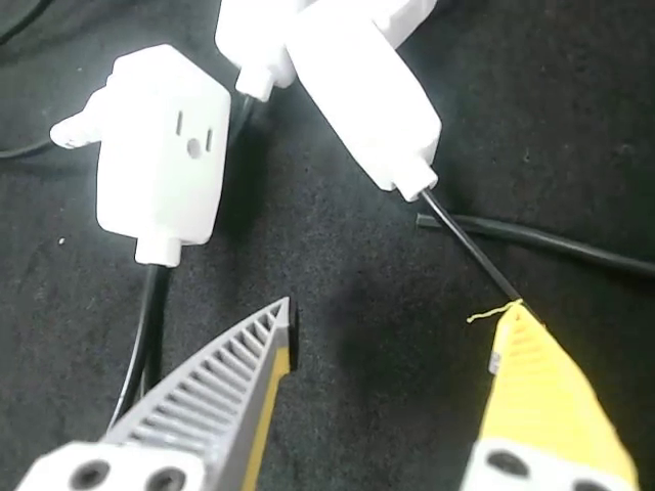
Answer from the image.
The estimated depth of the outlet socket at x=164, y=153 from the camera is 12 centimetres.
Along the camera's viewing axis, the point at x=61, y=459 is 7 centimetres out.
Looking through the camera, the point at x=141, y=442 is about 8 centimetres away.
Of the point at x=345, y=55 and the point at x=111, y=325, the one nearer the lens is the point at x=345, y=55.
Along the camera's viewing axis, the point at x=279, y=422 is 14 centimetres out.
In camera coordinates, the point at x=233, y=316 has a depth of 15 centimetres.
